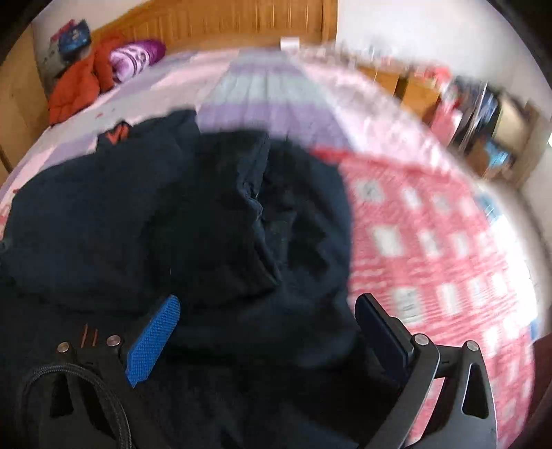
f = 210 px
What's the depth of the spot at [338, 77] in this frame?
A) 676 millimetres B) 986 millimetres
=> A
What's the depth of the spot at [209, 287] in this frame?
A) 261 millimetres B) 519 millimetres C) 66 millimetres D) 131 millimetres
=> D
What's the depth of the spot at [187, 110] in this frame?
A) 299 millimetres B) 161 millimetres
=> A
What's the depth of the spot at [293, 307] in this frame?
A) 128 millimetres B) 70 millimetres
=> A
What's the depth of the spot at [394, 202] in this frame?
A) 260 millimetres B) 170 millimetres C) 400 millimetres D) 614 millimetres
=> A
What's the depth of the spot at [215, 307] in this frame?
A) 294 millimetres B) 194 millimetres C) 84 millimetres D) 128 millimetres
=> D
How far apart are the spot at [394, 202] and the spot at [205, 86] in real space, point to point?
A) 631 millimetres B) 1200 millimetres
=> A
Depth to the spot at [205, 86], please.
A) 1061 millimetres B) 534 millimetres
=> B
